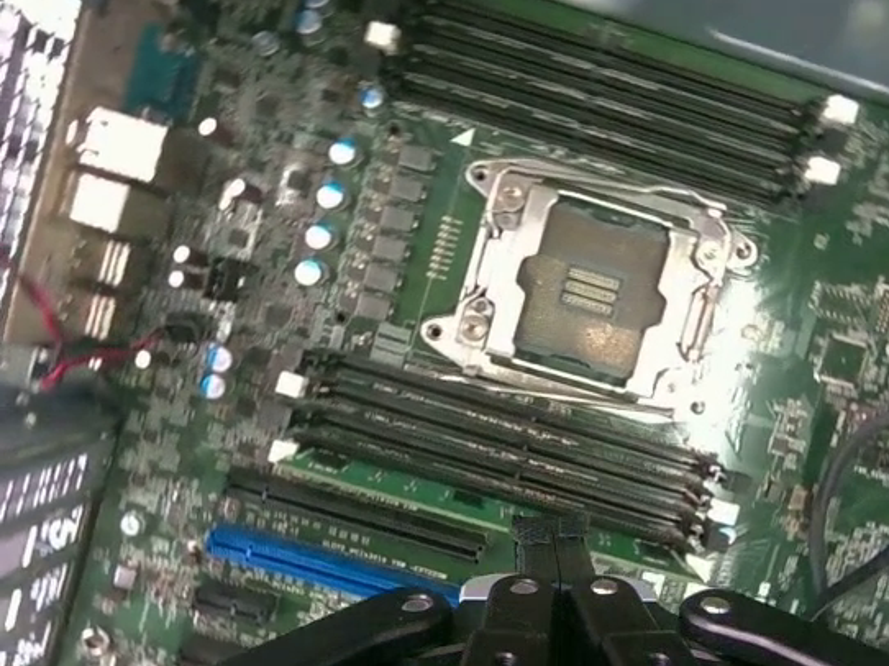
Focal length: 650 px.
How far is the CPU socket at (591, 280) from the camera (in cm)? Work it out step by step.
Physical span ≈ 7.4 cm
Edges: (568, 397), (612, 181)
Span in the image = √((612 − 568)² + (397 − 181)²) = 220 px
Depth = focal length × physical span / span in the image = 650 × 7.4 / 220 = 21.9 cm
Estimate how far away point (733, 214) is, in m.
0.220
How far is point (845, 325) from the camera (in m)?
0.223
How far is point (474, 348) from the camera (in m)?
0.218
